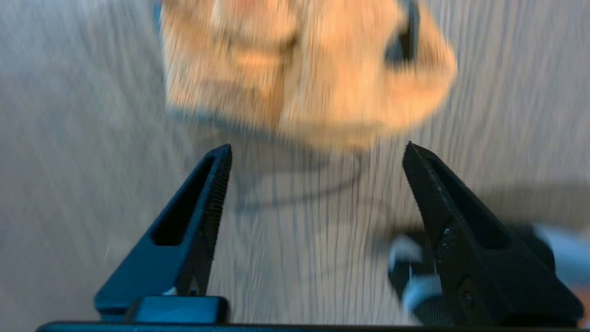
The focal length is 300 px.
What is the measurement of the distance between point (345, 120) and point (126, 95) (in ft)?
0.47

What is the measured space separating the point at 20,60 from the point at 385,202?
272 mm

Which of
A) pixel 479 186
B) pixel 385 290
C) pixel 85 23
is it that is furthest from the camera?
pixel 385 290

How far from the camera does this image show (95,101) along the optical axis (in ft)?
0.63

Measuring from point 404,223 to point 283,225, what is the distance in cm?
10.8

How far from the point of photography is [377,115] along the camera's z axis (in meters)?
0.17

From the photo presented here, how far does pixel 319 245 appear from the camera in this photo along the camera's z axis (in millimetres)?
264

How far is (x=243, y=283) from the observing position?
273 mm

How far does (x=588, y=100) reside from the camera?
23.2cm

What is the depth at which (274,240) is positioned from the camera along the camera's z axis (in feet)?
0.84

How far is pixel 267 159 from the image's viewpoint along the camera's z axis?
0.735 ft

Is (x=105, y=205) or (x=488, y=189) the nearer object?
(x=105, y=205)

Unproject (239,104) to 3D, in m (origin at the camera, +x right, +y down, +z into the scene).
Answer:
(-0.036, -0.039, 0.191)

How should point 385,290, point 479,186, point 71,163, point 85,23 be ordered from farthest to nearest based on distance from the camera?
1. point 385,290
2. point 479,186
3. point 71,163
4. point 85,23

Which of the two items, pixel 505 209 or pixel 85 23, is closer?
pixel 85 23

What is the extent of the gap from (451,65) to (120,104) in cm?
21.5

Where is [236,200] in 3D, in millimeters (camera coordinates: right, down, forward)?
(-46, 28, 236)

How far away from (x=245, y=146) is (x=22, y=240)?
191 millimetres

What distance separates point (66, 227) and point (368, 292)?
273 millimetres

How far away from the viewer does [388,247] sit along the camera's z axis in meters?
0.27

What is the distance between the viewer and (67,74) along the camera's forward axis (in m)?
0.18

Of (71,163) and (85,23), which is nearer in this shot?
(85,23)

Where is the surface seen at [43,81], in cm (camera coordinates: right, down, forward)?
(-15.8, -5.2, 18.5)
